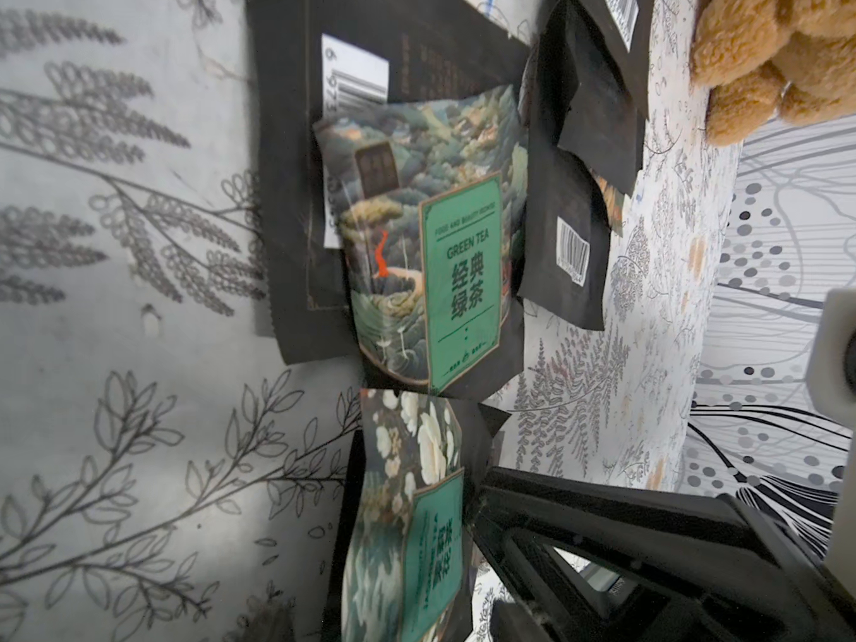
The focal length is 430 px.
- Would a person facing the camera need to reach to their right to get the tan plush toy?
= no
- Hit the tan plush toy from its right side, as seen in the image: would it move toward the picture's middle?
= yes
